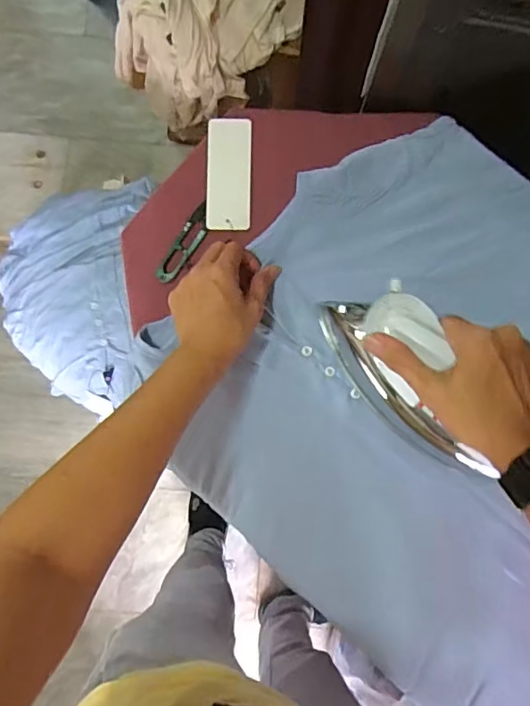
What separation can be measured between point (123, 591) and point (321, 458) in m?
1.00

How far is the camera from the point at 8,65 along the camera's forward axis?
1445mm

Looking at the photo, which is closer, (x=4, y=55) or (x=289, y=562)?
(x=289, y=562)

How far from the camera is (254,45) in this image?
896mm

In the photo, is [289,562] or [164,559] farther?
[164,559]

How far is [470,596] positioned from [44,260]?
30.02 inches

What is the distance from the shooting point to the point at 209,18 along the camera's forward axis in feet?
2.83

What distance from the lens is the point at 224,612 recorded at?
2.561 ft

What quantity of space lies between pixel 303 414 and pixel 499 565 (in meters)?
0.23

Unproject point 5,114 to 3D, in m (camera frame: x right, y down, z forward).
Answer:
(-0.711, -0.654, 1.454)

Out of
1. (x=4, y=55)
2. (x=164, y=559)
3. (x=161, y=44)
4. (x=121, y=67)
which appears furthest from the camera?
(x=4, y=55)

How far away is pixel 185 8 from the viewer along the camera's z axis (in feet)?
2.79

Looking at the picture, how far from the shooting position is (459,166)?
0.55 meters

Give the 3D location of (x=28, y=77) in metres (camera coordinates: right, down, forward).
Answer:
(-0.651, -0.762, 1.463)

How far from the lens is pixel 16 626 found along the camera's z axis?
0.898 feet

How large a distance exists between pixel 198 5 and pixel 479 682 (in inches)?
38.97

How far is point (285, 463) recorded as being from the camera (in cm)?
53.6

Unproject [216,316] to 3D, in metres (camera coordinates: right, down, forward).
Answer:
(-0.044, -0.032, 0.474)

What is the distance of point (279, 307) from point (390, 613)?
1.052 ft

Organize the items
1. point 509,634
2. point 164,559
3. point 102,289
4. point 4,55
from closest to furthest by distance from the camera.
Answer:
point 509,634, point 102,289, point 164,559, point 4,55

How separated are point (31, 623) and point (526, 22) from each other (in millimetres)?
554

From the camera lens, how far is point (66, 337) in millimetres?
833

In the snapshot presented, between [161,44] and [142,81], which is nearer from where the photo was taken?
[161,44]
